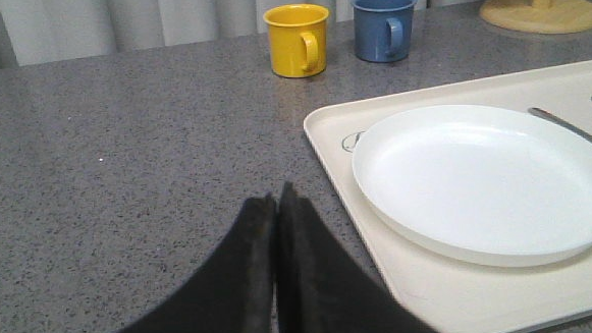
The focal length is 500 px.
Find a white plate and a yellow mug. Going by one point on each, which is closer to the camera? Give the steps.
White plate: at (488, 185), depth ≈ 38.7 cm
Yellow mug: at (296, 25), depth ≈ 55.9 cm
Comparison: 38.7 < 55.9
Closer: white plate
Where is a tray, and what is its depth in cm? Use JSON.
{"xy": [477, 304], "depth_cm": 29.5}
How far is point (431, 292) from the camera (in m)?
0.304
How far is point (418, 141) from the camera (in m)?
0.449
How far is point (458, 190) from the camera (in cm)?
38.4
